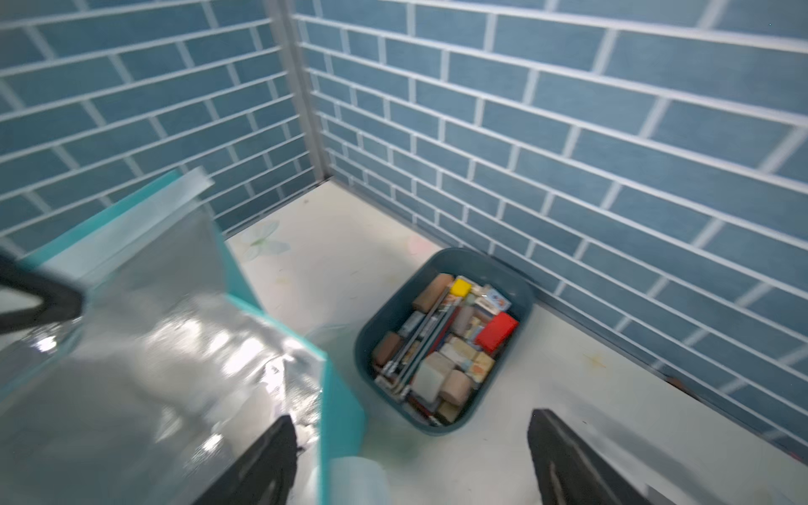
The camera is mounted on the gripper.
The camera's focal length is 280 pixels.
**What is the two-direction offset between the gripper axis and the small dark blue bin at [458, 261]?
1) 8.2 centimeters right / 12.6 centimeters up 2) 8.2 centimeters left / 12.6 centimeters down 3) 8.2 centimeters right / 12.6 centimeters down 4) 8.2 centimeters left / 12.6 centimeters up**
3) 8.2 centimeters right / 12.6 centimeters down

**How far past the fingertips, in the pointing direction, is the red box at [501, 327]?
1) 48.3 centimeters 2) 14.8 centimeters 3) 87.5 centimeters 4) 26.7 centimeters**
4) 26.7 centimeters

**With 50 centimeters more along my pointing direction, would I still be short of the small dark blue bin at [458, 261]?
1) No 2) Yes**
1) No

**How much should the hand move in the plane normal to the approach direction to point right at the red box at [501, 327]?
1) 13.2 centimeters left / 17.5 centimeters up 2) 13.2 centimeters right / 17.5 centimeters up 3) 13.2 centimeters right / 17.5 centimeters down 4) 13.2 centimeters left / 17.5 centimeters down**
3) 13.2 centimeters right / 17.5 centimeters down

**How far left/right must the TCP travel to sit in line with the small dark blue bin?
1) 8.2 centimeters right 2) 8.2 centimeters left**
1) 8.2 centimeters right

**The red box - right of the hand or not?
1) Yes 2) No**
1) Yes

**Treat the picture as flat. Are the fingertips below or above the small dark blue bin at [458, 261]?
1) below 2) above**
1) below

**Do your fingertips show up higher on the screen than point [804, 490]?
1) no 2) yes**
2) yes

